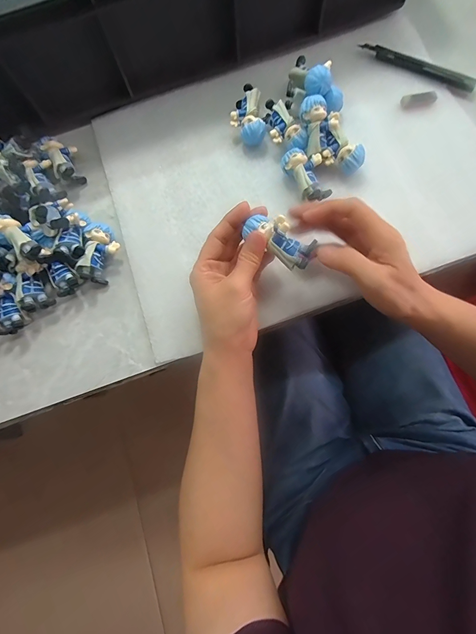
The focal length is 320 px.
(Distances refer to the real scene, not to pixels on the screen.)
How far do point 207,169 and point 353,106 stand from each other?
18.7cm

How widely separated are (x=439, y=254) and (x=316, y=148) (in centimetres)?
16.4

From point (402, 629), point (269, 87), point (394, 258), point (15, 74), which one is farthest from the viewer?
point (269, 87)

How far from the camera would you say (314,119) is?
12.91 inches

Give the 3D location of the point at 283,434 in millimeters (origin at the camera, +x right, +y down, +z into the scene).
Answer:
(61, 159, 434)

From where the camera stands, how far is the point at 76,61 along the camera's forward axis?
0.343 meters

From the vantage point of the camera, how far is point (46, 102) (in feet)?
1.165

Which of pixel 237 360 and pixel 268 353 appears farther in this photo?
pixel 268 353

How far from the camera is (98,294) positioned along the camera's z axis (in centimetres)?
33.8

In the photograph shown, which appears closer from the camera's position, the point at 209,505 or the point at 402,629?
the point at 402,629

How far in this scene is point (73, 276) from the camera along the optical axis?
0.323m

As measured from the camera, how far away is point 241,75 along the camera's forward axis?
0.391m

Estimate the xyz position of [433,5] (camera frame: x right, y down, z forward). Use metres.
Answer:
(0.258, -0.411, 0.423)

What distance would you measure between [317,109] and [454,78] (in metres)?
0.185

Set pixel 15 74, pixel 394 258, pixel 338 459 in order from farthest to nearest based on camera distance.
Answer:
1. pixel 338 459
2. pixel 15 74
3. pixel 394 258

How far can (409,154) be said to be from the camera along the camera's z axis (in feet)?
1.169

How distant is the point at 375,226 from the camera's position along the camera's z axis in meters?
0.253

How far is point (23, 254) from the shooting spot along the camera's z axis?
0.954ft

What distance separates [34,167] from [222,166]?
0.205 m

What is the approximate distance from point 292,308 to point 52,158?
30.8 cm

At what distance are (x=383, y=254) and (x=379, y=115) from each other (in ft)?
0.727

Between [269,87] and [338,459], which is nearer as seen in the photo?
[269,87]

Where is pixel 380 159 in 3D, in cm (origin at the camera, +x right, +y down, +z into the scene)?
(15.8, -17.4, 35.6)
